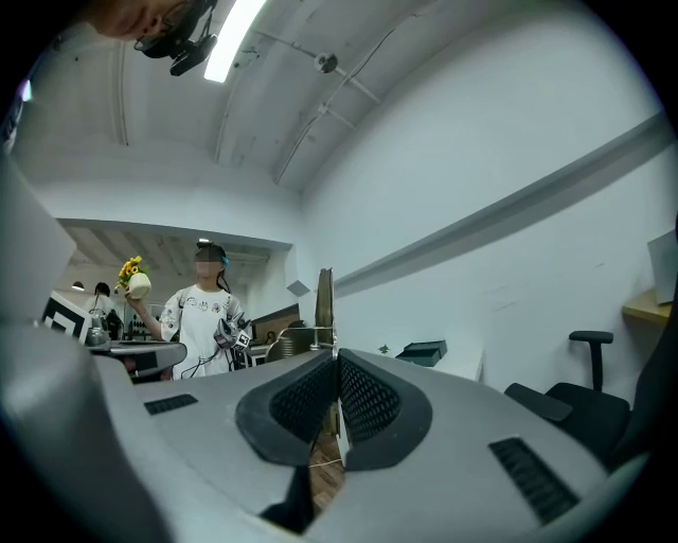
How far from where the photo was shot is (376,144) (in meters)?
1.28

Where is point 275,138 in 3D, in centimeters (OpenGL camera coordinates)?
(-83.8, 182.1, -176.4)

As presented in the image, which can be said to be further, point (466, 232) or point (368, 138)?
point (368, 138)

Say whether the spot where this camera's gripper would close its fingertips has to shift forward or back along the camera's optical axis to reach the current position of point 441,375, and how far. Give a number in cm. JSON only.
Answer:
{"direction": "back", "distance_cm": 4.5}

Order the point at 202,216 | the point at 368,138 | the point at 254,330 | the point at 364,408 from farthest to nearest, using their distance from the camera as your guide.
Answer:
the point at 254,330
the point at 202,216
the point at 368,138
the point at 364,408

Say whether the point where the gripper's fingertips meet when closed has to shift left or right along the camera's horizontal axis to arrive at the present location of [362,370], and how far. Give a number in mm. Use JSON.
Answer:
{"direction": "right", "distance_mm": 21}

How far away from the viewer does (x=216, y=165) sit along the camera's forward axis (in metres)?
1.75

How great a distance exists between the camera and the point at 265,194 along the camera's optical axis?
7.065 feet

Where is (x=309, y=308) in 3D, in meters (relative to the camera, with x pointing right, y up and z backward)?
(-0.341, -0.497, -1.996)

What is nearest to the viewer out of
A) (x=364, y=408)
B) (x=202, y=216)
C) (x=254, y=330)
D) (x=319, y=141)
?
(x=364, y=408)

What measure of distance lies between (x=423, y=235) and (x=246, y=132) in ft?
8.06

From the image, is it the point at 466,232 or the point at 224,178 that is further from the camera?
the point at 224,178

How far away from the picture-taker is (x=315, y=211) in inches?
83.71

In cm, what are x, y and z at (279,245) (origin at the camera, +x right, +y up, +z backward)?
(-81.9, 34.3, -219.0)

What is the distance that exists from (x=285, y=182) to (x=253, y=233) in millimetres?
1094

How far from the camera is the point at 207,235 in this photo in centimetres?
162.0

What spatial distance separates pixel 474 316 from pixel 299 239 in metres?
2.08

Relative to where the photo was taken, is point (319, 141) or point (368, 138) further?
point (319, 141)

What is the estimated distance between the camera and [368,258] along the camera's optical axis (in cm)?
130.9

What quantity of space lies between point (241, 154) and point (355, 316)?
9.001 ft

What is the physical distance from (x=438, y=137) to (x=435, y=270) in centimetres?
96.0

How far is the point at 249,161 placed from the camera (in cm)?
202.4

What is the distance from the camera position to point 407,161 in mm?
1029

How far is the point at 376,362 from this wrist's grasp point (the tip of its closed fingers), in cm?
3.8

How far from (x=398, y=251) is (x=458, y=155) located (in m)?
0.77

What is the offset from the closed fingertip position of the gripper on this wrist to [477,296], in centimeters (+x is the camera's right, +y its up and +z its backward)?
(85.9, -11.0, -66.5)

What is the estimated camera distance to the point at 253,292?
5.48 meters
